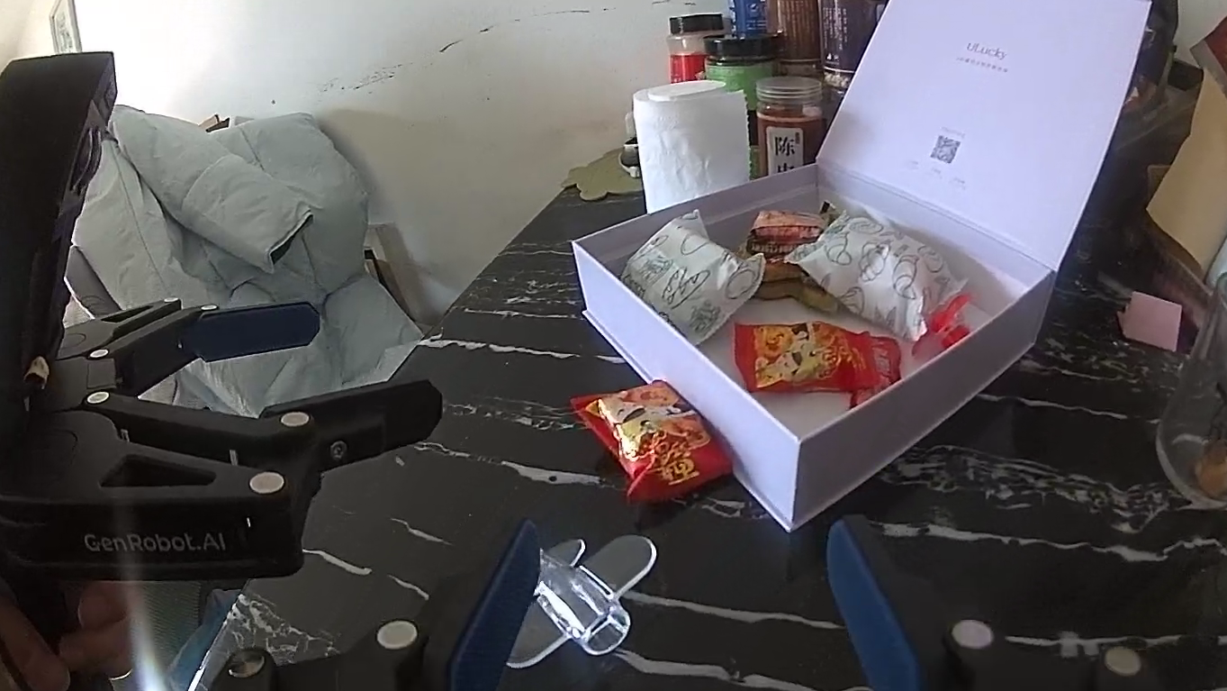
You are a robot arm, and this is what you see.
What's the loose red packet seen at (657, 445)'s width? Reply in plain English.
The breadth of the loose red packet seen at (657, 445) is about 4.6 centimeters.
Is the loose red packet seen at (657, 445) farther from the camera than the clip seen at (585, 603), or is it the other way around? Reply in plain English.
Checking the loose red packet seen at (657, 445) against the clip seen at (585, 603), the farther from the camera turns out to be the loose red packet.
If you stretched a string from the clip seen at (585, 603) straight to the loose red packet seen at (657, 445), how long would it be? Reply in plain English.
The distance from the clip seen at (585, 603) to the loose red packet seen at (657, 445) is 8.0 centimeters.
